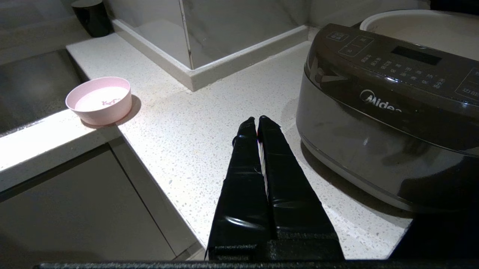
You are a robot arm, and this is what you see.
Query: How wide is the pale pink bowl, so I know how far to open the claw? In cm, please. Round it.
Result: 12
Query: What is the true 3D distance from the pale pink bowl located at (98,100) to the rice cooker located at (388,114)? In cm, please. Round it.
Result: 52
